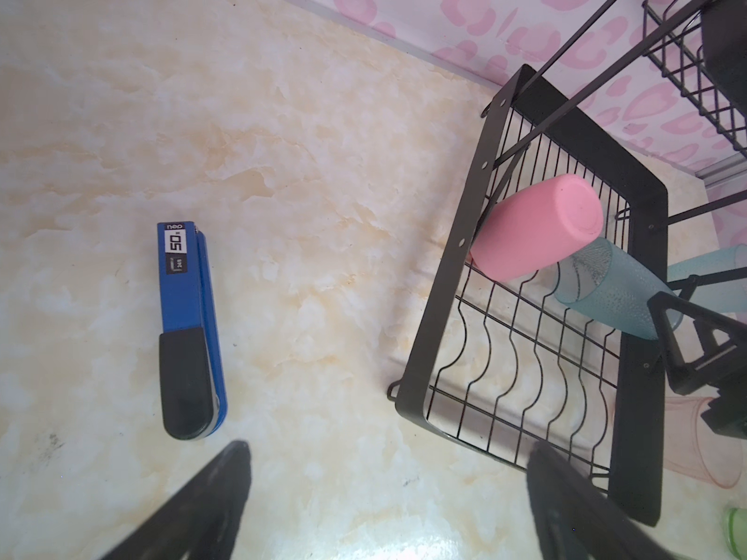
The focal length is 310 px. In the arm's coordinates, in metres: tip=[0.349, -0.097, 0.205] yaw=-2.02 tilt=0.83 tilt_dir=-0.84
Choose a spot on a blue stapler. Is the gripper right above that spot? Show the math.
Blue stapler: at (192, 330)
Going straight down, the gripper lands at: (294, 408)
Error right in the picture ≈ -0.076 m
Error up in the picture ≈ 0.052 m
Picture right, in the arm's axes = (cos(yaw), sin(yaw)) = (cos(-2.02), sin(-2.02)) = (-0.434, -0.901)
Picture up, in the arm's axes = (-sin(yaw), cos(yaw)) = (0.901, -0.434)
Move = error right · picture right + error up · picture up = -0.076 · (-0.434, -0.901) + 0.052 · (0.901, -0.434) = (0.080, 0.046) m
New position = tip + move = (0.349, -0.097) + (0.080, 0.046) = (0.429, -0.051) m
Distance to move = √(0.080² + 0.046²) = 0.092 m
Lined up (within 0.02 m)? 0.092 ≥ 0.02, so no
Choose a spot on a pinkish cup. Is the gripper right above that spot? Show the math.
Pinkish cup: at (697, 442)
Going straight down, the gripper lands at: (294, 408)
Error right in the picture ≈ 0.388 m
Error up in the picture ≈ -0.040 m
Picture right, in the arm's axes = (cos(yaw), sin(yaw)) = (cos(-2.02), sin(-2.02)) = (-0.434, -0.901)
Picture up, in the arm's axes = (-sin(yaw), cos(yaw)) = (0.901, -0.434)
Move = error right · picture right + error up · picture up = 0.388 · (-0.434, -0.901) + (-0.040) · (0.901, -0.434) = (-0.204, -0.332) m
New position = tip + move = (0.349, -0.097) + (-0.204, -0.332) = (0.145, -0.429) m
Distance to move = √((-0.204)² + (-0.332)²) = 0.390 m
Lined up (within 0.02 m)? 0.390 ≥ 0.02, so no
